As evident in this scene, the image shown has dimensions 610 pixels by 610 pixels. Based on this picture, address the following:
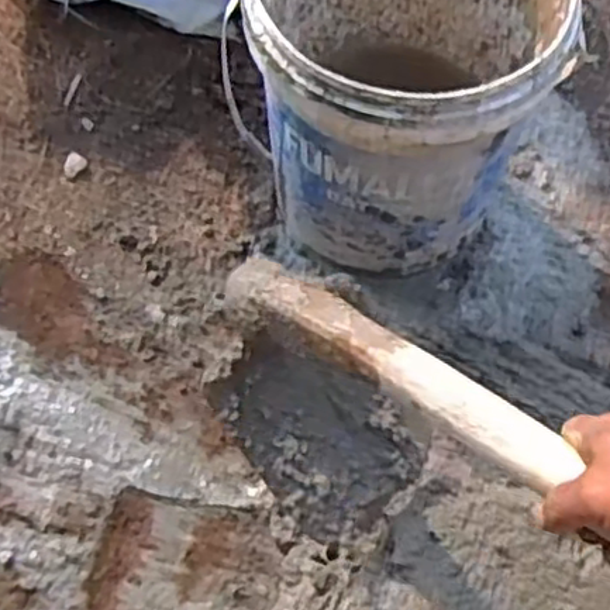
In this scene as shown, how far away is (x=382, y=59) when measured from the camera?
1009mm

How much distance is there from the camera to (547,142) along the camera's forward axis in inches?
43.07

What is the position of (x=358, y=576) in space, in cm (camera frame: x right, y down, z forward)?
(4.8, 24.0, 79.8)

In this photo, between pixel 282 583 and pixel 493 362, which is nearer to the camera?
pixel 282 583

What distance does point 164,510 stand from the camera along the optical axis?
35.11 inches

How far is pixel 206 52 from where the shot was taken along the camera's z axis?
1.134 m

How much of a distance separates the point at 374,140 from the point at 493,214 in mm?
331

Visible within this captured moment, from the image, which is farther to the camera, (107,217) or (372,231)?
(107,217)

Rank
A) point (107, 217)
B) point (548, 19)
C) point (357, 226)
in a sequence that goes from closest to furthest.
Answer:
point (548, 19) → point (357, 226) → point (107, 217)

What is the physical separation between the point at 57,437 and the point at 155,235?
0.252 metres

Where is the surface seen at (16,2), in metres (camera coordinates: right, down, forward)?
(-0.382, -0.400, 1.144)

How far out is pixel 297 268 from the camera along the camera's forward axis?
3.323 feet

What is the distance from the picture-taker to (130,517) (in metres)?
0.888

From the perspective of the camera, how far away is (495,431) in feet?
1.722

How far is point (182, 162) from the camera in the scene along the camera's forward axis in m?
1.073

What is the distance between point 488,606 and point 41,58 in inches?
32.78

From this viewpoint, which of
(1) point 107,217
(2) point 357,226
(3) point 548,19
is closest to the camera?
(3) point 548,19

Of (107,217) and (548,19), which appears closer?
(548,19)

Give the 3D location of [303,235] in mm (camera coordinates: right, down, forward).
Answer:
(-2, -80, 1007)

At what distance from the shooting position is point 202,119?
110.2 cm

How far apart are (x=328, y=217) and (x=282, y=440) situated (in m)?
0.262

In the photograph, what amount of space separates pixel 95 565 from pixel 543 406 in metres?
0.476

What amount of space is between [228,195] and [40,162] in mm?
230
